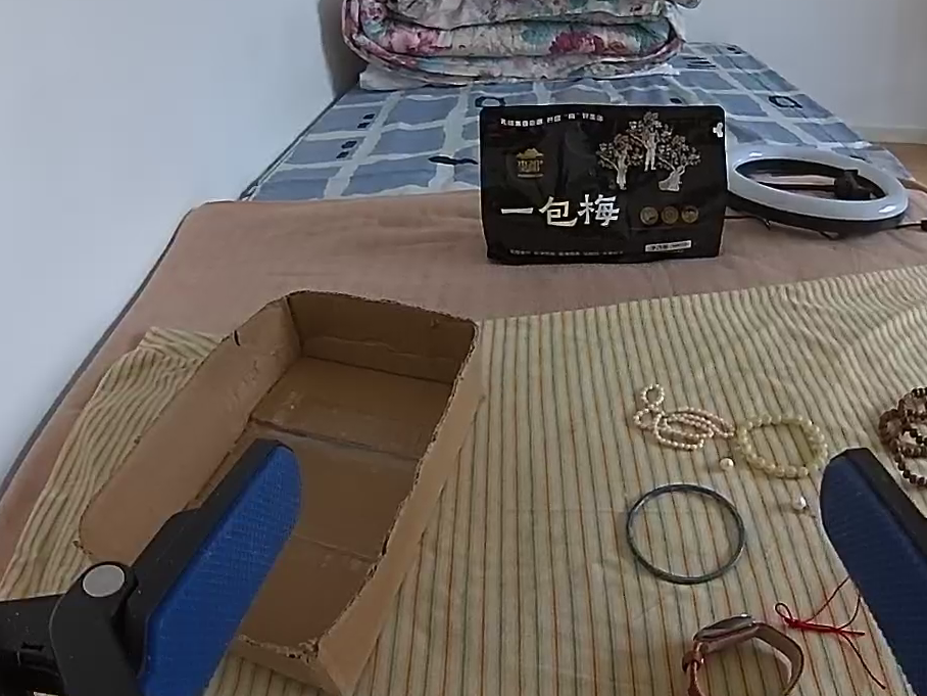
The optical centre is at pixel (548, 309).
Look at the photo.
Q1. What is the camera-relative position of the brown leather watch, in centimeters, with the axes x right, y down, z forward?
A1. 8.7, 18.0, 26.6

